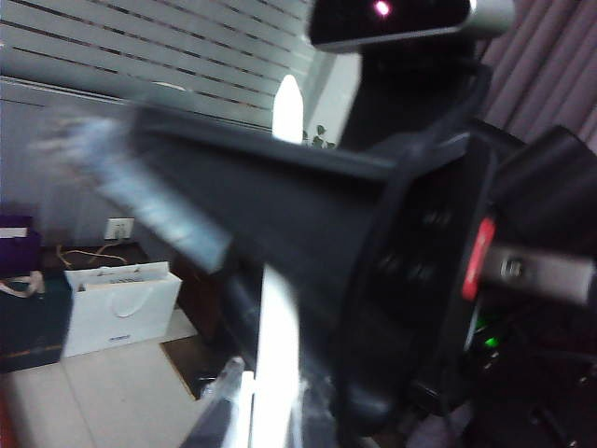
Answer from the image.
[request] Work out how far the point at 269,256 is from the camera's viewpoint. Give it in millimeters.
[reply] Looks like 108 millimeters.
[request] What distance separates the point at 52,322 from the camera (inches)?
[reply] 49.4 inches, roughly.
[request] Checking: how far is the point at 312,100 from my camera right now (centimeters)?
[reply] Roughly 175.8 centimeters from the viewpoint.
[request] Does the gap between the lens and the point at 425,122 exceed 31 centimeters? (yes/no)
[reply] no
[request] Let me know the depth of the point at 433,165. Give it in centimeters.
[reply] The point at 433,165 sits about 10.5 centimeters away.
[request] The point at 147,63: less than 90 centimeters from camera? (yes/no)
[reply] no
